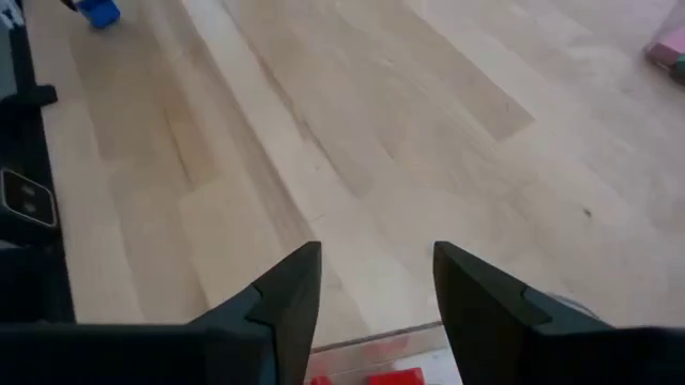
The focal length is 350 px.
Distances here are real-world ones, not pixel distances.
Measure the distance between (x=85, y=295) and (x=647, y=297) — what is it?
417 mm

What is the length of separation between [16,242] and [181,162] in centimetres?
13.6

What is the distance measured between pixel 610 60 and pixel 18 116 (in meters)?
0.627

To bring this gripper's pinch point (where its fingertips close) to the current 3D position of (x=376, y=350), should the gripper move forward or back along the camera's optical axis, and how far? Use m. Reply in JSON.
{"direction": "forward", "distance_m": 0.128}

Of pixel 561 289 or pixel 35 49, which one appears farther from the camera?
pixel 35 49

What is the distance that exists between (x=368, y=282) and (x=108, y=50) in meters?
0.409

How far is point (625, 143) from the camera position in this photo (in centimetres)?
31.0

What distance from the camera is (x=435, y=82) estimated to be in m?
0.356

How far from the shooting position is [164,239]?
0.285 meters

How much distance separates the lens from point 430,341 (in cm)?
23.9

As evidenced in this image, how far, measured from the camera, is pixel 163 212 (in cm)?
29.8

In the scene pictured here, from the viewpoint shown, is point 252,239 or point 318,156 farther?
point 318,156

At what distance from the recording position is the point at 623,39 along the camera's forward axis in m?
0.375

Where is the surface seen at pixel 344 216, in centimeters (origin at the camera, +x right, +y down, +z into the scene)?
(0.0, 1.8, 28.8)

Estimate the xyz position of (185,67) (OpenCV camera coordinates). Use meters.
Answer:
(-0.178, -0.142, 0.386)

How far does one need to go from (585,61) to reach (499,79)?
98 millimetres

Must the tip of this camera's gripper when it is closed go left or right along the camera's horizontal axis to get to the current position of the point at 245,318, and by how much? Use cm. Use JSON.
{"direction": "left", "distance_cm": 2.8}

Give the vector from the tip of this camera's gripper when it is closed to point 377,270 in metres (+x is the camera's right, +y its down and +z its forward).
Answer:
(0.014, 0.039, 0.155)

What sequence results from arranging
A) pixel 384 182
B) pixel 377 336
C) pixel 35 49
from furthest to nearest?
1. pixel 35 49
2. pixel 384 182
3. pixel 377 336

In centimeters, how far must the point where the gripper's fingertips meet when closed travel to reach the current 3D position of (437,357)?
16.3

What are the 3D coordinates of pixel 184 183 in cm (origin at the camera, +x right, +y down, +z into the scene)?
(-14.4, -1.0, 31.1)

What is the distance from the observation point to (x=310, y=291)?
86 mm

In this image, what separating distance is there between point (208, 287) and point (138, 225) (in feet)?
0.290

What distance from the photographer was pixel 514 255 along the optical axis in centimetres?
26.5

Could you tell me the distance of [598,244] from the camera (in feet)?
0.874

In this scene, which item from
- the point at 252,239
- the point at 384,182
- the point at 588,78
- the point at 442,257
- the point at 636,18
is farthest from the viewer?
the point at 636,18
